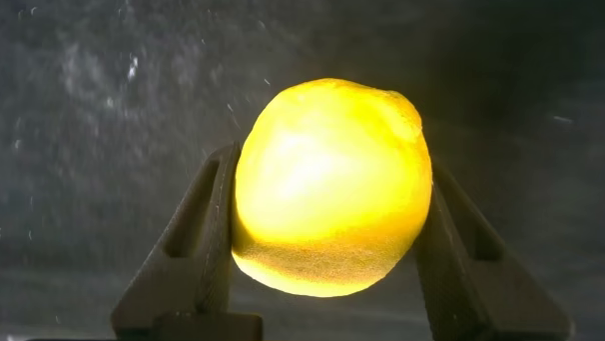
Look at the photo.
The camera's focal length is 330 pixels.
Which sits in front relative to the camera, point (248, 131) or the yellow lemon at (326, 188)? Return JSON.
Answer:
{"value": "yellow lemon at (326, 188)"}
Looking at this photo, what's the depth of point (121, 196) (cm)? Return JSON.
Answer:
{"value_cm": 20.6}
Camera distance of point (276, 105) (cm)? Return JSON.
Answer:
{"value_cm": 10.2}
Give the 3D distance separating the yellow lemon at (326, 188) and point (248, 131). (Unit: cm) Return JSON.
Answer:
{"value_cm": 9.5}
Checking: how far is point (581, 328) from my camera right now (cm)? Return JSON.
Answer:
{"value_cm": 24.9}
